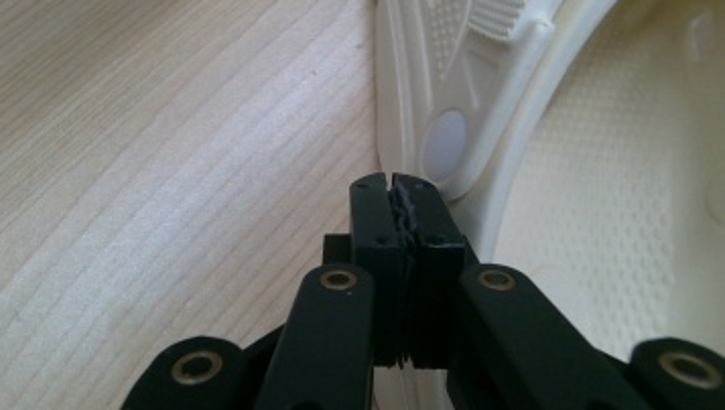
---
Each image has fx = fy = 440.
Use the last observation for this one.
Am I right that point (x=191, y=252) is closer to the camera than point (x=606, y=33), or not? yep
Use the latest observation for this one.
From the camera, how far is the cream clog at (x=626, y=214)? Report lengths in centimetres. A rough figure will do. 17
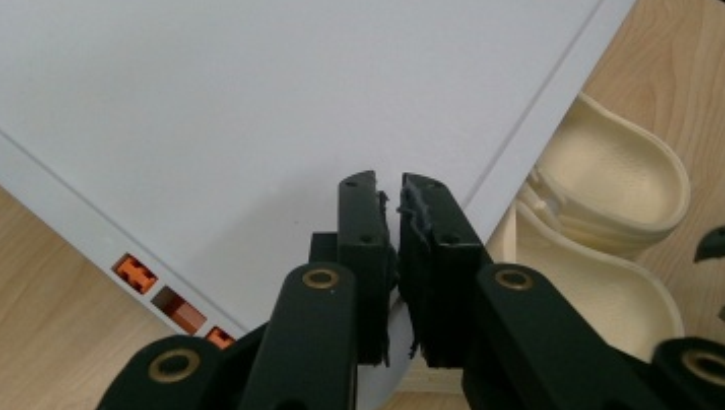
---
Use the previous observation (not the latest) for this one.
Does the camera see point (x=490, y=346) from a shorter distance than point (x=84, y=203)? yep
